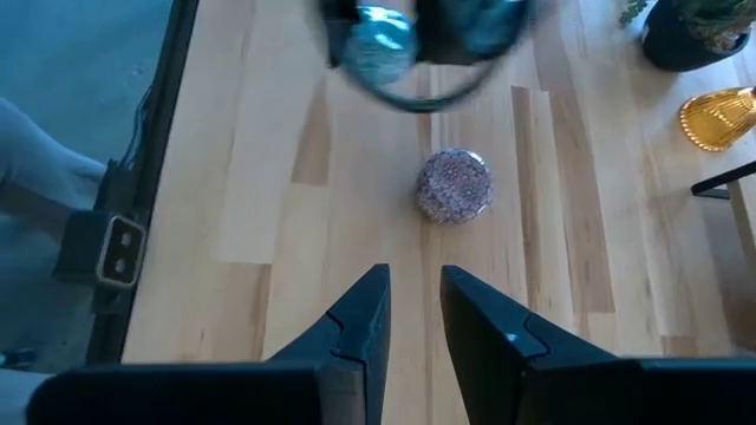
Query: Would the round holder at (455,181) be narrow enough for fingers opened to 20 cm? Answer in JSON.
Result: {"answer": true}
Query: In the picture, would the ribbed amber holder at (717,113) be moved right or left to get to the round holder at (455,181)? Answer in JSON.
Result: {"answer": "left"}
Query: Looking from the round holder at (455,181) in the image, is the ribbed amber holder at (717,113) up or down? Answer in JSON.
Result: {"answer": "up"}
